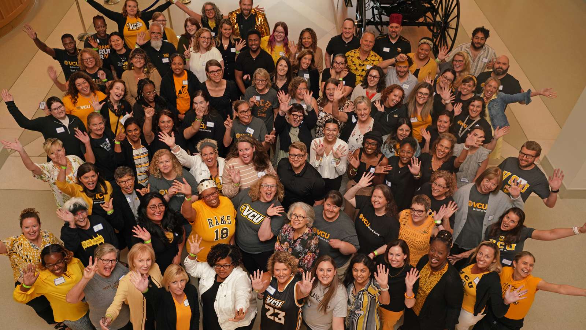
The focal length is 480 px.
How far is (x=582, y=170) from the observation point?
6477mm

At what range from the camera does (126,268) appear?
443 cm

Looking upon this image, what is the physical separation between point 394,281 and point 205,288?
5.46 ft

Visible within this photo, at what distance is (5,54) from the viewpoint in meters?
9.42

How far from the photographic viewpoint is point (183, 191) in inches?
184

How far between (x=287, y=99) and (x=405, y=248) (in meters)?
2.47

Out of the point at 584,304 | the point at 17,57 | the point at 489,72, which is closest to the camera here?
the point at 584,304

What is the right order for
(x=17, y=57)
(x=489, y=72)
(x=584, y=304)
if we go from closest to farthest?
(x=584, y=304)
(x=489, y=72)
(x=17, y=57)

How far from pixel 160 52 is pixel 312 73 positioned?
2266 mm

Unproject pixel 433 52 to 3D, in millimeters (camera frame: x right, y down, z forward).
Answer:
(2579, -2054, 8844)

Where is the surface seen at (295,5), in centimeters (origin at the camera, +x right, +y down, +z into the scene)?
(5, -363, 1095)

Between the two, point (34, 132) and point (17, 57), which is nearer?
point (34, 132)

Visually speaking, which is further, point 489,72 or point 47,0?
point 47,0

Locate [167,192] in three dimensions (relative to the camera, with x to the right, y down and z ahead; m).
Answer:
(-1.29, 0.28, 4.95)

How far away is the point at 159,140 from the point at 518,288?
4066 mm

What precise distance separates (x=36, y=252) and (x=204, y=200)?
64.5 inches

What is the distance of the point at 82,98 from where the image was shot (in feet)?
19.9

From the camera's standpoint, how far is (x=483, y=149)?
5.59 metres

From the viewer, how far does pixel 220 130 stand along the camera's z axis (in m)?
5.90

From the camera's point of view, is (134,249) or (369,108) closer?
(134,249)

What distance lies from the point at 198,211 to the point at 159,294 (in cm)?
90

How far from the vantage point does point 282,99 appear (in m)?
5.89

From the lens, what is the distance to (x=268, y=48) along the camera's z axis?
23.7ft
